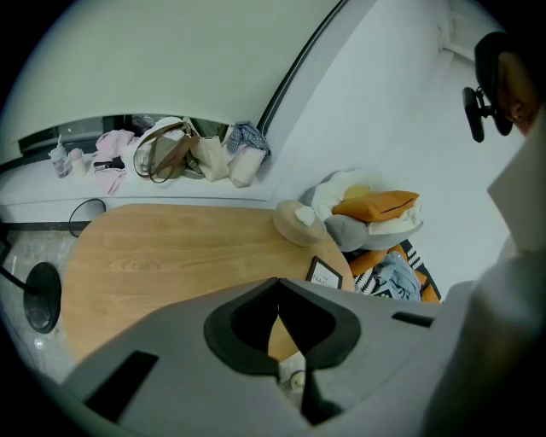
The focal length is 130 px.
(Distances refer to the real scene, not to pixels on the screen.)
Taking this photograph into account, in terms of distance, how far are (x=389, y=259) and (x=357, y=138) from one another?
90.3 centimetres

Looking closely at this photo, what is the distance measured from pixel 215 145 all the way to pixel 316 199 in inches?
27.77

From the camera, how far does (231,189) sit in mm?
683

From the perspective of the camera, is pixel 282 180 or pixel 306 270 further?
pixel 282 180

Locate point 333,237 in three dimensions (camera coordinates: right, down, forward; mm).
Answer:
(338, 116, 682)

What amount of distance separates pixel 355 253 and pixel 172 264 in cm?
91.6

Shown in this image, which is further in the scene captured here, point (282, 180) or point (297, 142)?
point (282, 180)

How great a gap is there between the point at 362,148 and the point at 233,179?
3.364 ft

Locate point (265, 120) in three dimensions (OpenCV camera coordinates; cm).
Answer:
(-5.1, -60.6, 69.8)

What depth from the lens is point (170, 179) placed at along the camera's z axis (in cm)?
50.2

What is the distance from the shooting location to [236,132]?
1.960ft

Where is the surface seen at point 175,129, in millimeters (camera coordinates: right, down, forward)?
(-442, -395, 427)

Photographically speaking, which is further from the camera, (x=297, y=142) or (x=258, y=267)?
(x=297, y=142)

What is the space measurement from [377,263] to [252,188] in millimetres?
883

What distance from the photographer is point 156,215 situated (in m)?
0.309

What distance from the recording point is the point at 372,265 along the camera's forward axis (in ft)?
2.071

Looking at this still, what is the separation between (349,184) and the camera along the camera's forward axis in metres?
0.964

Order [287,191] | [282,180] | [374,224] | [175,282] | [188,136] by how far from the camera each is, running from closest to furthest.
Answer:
1. [175,282]
2. [188,136]
3. [374,224]
4. [282,180]
5. [287,191]

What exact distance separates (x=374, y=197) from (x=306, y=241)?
0.533 meters

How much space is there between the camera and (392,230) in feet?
1.643

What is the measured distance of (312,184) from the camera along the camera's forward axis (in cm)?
97.6

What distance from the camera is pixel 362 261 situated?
0.654 metres

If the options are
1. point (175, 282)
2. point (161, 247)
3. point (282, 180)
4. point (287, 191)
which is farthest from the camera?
point (287, 191)
